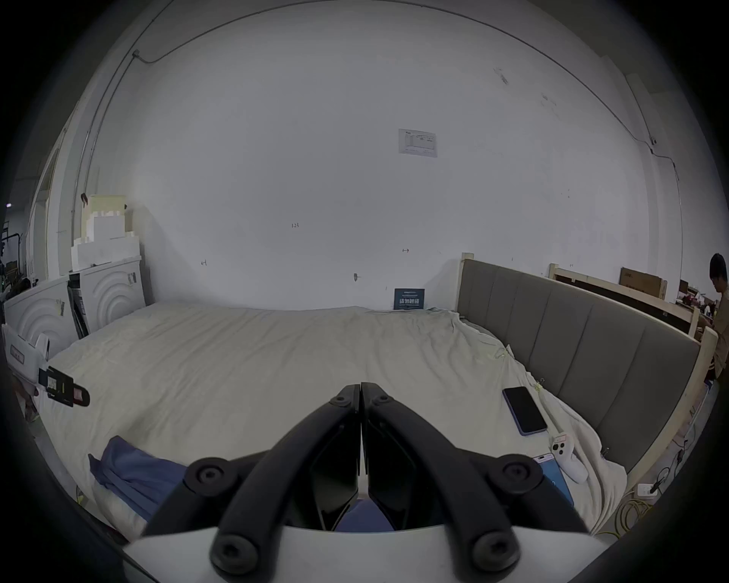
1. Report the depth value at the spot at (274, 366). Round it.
60 centimetres
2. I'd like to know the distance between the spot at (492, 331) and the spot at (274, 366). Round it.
80 centimetres
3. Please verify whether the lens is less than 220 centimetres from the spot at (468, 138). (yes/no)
yes
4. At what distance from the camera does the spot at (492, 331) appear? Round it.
75 centimetres
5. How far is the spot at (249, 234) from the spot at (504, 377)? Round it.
135 centimetres
